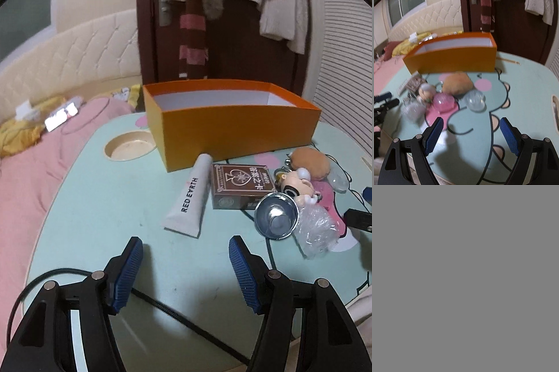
Q: Depth of point (x=513, y=108) from the viewer?
[A] 7.5 cm [B] 4.2 cm [C] 13.4 cm [D] 23.9 cm
A: [C] 13.4 cm
Q: I want to know how far the tan plush seen at (x=457, y=83) is from the camera.
[A] 4.5 cm [B] 9.6 cm [C] 6.6 cm [D] 14.0 cm
A: [D] 14.0 cm
Q: The orange box seen at (x=455, y=59): more than 30 cm from the lens or not?
[A] Yes [B] No
A: [B] No
Q: Guess how far point (x=411, y=136) is from the lens.
[A] 11.5 cm [B] 5.8 cm
A: [A] 11.5 cm
Q: Work out how far the tan plush seen at (x=457, y=83) is from the pink dome seen at (x=443, y=102).
[A] 3.9 cm [B] 7.8 cm
A: [A] 3.9 cm
Q: Point (x=466, y=86) and point (x=506, y=126): which is further from the camera?
[A] point (x=466, y=86) [B] point (x=506, y=126)
A: [A] point (x=466, y=86)
Q: Point (x=536, y=46) farther than point (x=452, y=153) by?
[A] 19.0 cm [B] 36.6 cm [C] 136.4 cm [D] 70.7 cm
A: [B] 36.6 cm
Q: Estimate the distance from the camera to the pink dome seen at (x=443, y=102).
[A] 14.0 cm [B] 20.6 cm
A: [A] 14.0 cm
